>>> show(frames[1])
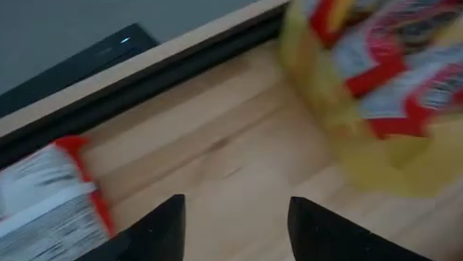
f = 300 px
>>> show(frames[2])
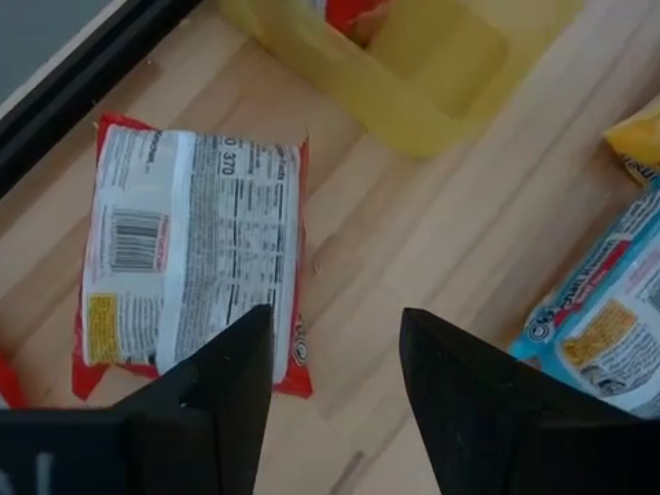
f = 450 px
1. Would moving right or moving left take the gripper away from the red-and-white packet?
right
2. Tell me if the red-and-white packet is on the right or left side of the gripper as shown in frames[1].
right
